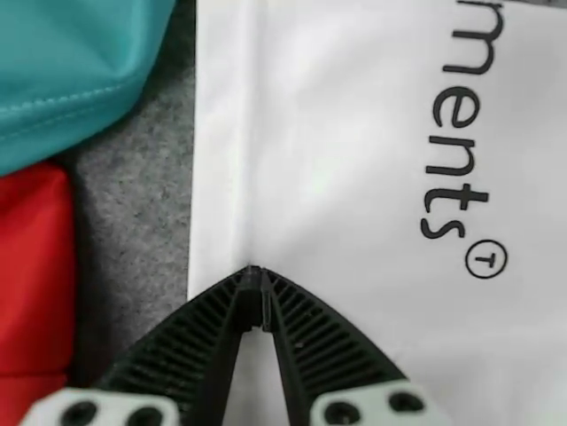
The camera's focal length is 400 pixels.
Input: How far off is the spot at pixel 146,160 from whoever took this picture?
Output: 122 mm.
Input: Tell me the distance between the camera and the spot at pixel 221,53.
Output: 117 mm.
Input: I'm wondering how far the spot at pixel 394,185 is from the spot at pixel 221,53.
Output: 63 mm.
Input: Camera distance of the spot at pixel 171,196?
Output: 124 mm.
